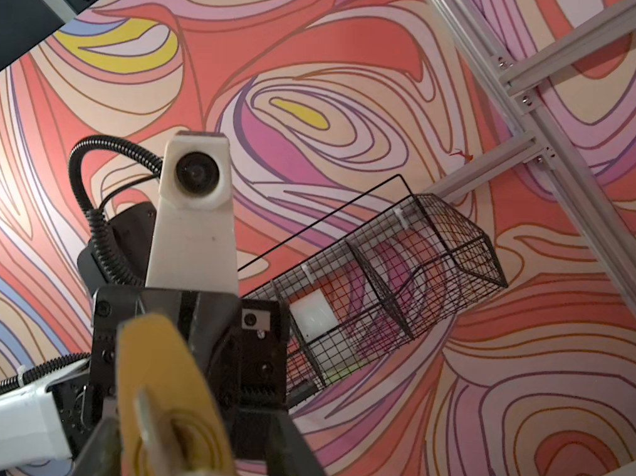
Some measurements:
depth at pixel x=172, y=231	20.1 centimeters
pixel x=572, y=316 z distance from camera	74.5 centimeters
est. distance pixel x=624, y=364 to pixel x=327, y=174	46.4 centimeters
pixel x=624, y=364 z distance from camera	75.1 centimeters
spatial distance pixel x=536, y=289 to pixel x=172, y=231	65.5 centimeters
